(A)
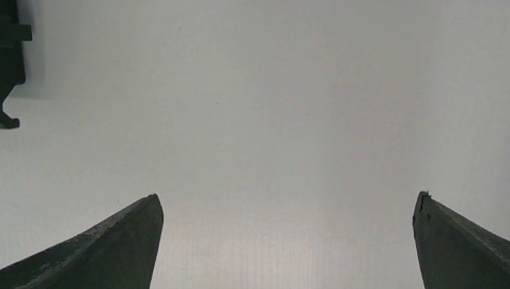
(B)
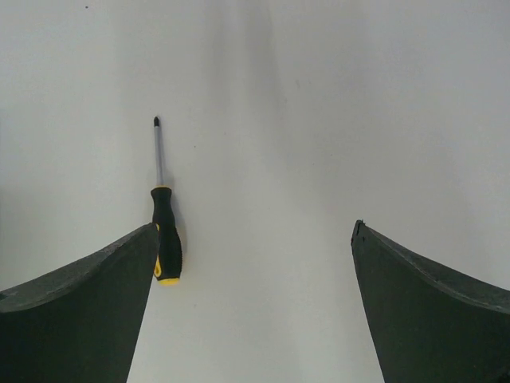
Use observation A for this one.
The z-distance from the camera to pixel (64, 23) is 0.30 m.
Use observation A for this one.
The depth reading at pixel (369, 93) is 0.27 m.
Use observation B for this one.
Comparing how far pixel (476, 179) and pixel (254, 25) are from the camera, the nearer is pixel (476, 179).
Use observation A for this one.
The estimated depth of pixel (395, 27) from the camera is 0.26 m.
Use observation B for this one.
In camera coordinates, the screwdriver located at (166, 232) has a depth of 0.28 m.
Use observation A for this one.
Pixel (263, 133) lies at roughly 0.29 m from the camera.
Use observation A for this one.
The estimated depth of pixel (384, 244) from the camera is 0.29 m.
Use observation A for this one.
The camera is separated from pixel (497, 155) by 0.26 m.
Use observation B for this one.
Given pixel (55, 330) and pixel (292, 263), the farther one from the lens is pixel (292, 263).
